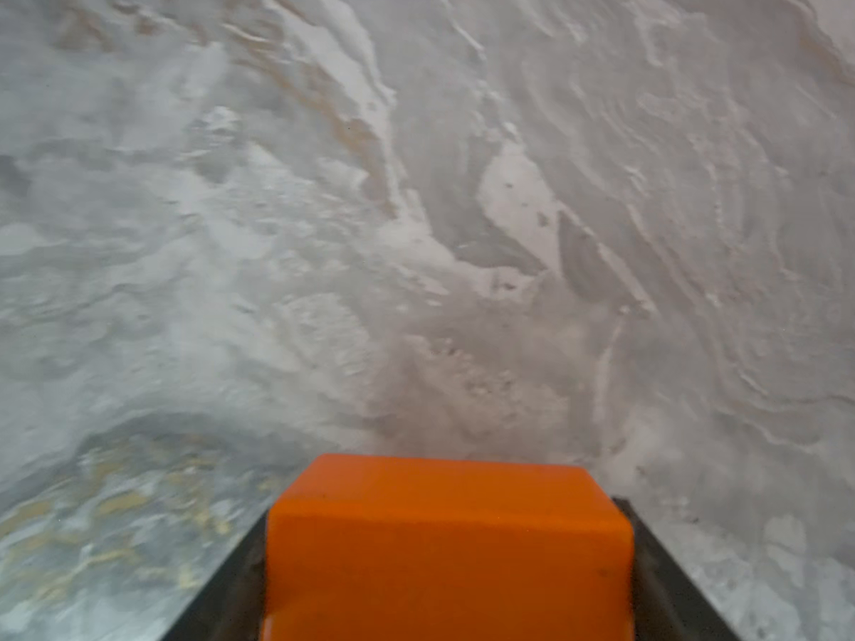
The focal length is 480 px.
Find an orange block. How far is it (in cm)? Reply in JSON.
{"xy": [450, 573], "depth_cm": 7.4}
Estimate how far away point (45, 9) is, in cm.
14.1
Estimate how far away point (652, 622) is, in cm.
7.2
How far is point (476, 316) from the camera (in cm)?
13.3
